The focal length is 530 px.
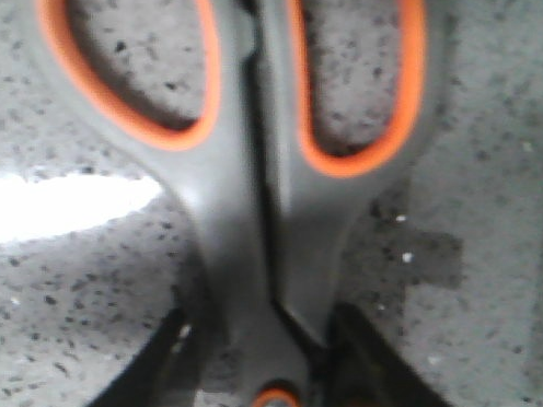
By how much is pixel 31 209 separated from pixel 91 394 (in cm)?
4.7

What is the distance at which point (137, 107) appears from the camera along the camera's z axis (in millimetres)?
112

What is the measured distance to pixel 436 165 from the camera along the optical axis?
0.400 ft

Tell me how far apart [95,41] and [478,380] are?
0.392 ft

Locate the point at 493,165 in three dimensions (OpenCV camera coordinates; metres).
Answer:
(0.050, -0.009, 0.123)

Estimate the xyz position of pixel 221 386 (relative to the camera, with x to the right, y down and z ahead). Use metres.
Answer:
(-0.012, 0.045, 0.131)

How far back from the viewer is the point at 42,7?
0.332ft

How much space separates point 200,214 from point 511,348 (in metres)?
0.08

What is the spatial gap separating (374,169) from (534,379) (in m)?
0.07

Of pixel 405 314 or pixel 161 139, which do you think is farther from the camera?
pixel 405 314

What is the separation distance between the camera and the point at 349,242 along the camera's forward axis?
0.410ft

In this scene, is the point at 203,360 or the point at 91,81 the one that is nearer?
the point at 91,81

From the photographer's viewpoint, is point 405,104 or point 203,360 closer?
point 405,104

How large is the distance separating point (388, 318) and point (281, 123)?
0.183ft

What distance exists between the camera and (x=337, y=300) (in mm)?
126

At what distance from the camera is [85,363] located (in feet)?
0.42

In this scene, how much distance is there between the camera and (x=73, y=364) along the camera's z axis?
12.8cm

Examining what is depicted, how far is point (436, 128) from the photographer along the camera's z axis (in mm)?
120

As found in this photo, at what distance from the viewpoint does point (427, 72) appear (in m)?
0.11

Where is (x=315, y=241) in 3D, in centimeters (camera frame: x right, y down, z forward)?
(0.9, 0.8, 11.3)
